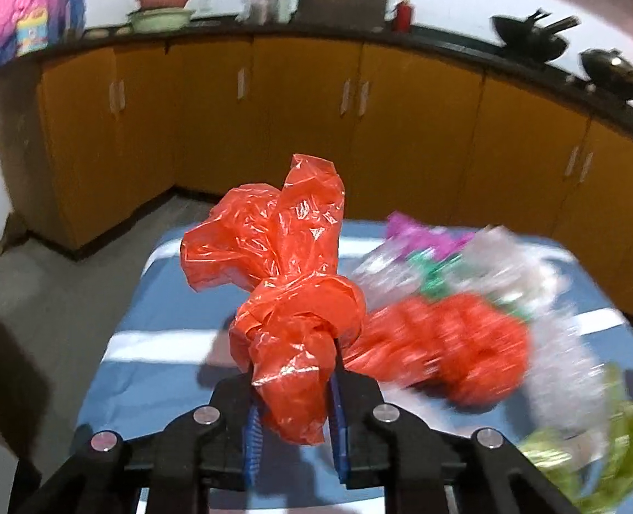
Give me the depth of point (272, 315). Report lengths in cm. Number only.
11.3

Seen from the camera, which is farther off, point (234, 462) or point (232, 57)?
point (232, 57)

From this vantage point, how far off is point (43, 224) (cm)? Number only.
101.7

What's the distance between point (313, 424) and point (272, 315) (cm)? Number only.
3.9

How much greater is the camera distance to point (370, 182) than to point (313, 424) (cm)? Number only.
103.4

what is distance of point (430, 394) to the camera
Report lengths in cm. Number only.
22.2

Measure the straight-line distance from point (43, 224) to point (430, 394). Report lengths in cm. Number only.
141.9

